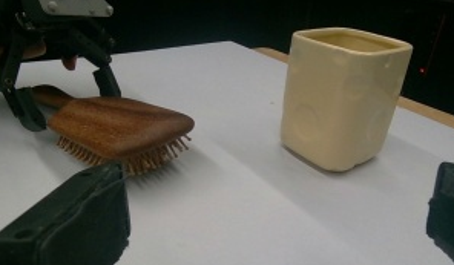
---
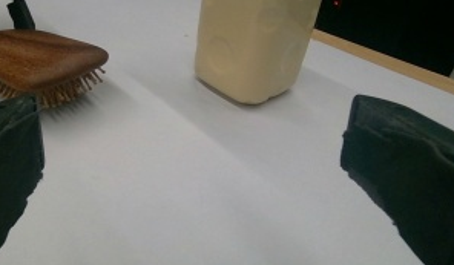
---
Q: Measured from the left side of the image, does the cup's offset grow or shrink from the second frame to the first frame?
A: grow
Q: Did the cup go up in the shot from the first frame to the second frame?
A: yes
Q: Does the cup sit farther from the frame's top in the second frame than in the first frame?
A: no
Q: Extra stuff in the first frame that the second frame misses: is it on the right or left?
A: left
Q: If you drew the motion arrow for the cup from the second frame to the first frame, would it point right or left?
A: right
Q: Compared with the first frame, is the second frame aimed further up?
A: no
